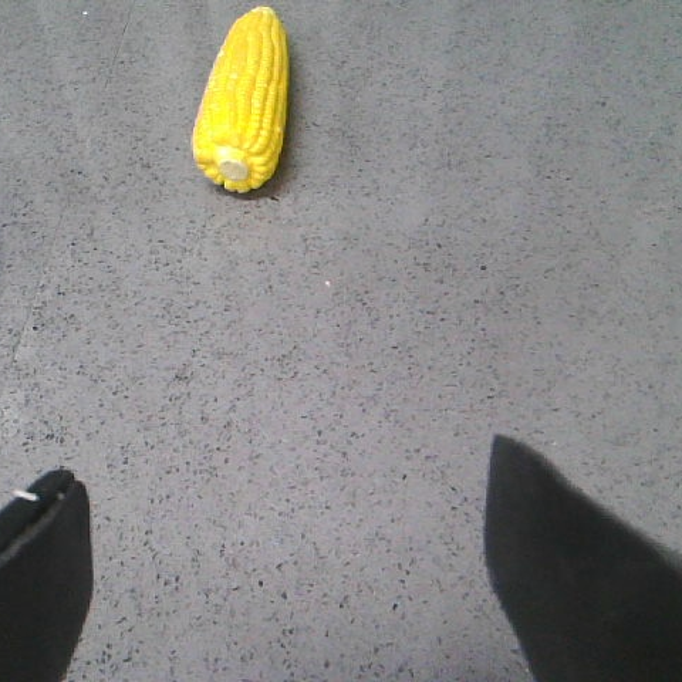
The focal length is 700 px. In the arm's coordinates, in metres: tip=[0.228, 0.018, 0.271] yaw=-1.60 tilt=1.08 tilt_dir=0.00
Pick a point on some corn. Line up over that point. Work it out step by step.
Corn: at (236, 138)
Going straight down, the gripper lands: below the image
Offset right in the image ≈ -0.034 m
Offset up in the image ≈ 0.280 m
Image right, in the arm's axes = (cos(yaw), sin(yaw)) = (cos(-1.60), sin(-1.60)) = (-0.029, -1.000)
Image up, in the arm's axes = (-sin(yaw), cos(yaw)) = (1.000, -0.029)
Move = offset right × image right + offset up × image up = -0.034 × (-0.029, -1.000) + 0.280 × (1.000, -0.029) = (0.281, 0.026) m
Goal = tip + move = (0.228, 0.018) + (0.281, 0.026) = (0.509, 0.044) m
Length of the move = √(0.281² + 0.026²) = 0.282 m
Lined up before the move (within 0.02 m)? 0.282 ≥ 0.02, so no
